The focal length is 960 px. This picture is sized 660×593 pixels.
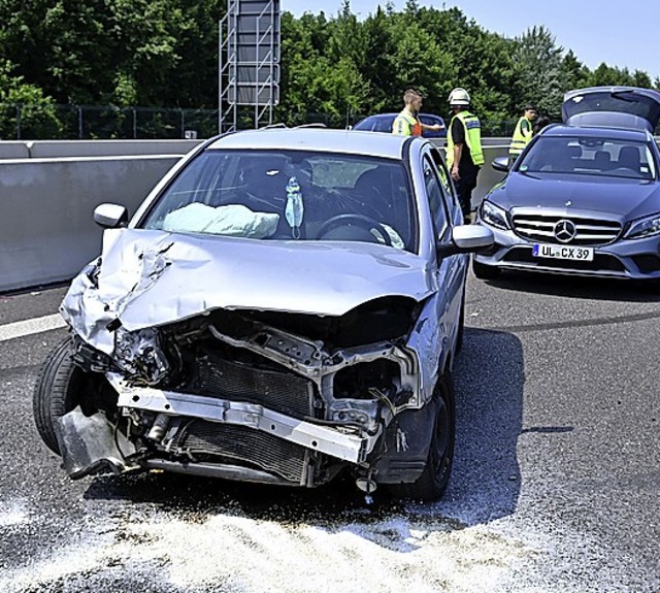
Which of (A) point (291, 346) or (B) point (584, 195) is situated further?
(B) point (584, 195)

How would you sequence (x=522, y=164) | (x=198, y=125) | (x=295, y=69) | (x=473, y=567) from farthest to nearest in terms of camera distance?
(x=295, y=69)
(x=198, y=125)
(x=522, y=164)
(x=473, y=567)

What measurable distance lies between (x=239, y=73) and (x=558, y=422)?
18672 mm

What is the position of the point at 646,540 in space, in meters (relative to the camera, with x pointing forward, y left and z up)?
(4.17, -1.37, -1.06)

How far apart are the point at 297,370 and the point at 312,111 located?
47908mm

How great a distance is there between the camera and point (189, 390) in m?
4.02

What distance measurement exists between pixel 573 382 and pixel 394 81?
54.5 metres

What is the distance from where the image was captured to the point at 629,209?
941 cm

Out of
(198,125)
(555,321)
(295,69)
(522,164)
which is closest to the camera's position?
(555,321)

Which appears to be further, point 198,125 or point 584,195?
point 198,125

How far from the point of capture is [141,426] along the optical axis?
4.09m

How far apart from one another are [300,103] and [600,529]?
4870cm

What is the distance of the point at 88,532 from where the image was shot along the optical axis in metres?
4.01

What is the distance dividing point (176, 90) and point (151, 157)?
4014 cm

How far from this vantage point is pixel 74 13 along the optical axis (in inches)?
1604

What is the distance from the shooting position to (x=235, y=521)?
4152 mm

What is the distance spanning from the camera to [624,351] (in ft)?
25.0

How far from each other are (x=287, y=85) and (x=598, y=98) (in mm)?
34191

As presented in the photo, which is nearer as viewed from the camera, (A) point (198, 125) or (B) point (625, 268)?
(B) point (625, 268)

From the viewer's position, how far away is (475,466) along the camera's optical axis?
4.95m

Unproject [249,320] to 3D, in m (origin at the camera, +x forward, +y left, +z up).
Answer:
(3.96, 0.33, -0.10)

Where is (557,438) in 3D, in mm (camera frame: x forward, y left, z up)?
(5477, -1291, -808)

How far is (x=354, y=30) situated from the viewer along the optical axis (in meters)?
58.8
